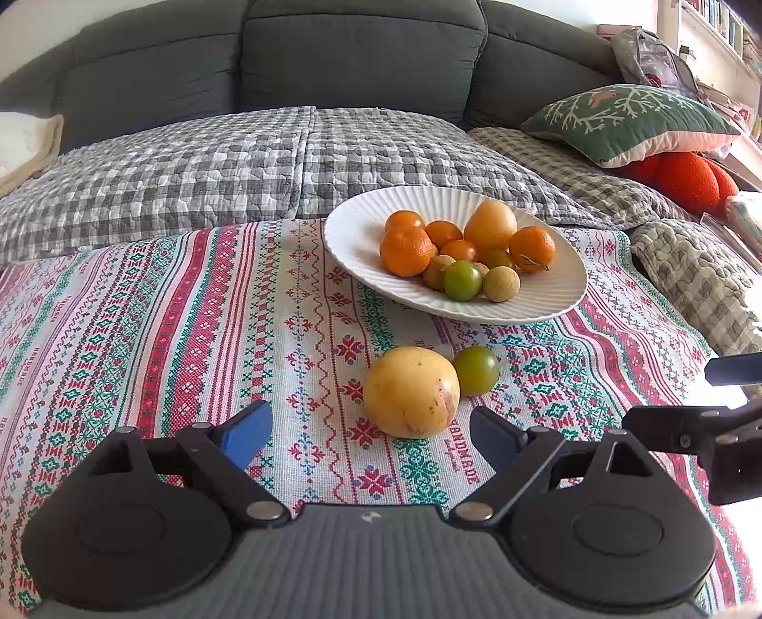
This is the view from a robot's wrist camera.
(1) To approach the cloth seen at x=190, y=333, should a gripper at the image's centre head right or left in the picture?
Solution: left
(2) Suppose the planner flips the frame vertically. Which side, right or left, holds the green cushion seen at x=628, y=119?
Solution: right
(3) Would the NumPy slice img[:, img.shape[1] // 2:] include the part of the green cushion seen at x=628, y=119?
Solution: yes
